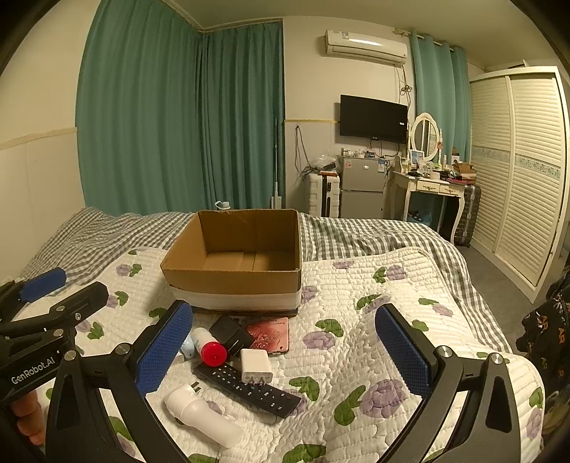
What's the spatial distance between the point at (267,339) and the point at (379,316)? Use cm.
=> About 25.2 centimeters apart.
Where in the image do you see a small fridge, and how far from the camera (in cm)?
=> (362,188), 184.5 centimeters
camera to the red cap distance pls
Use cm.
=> Around 26.3 centimeters.
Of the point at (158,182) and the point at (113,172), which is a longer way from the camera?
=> The point at (158,182), I'd say.
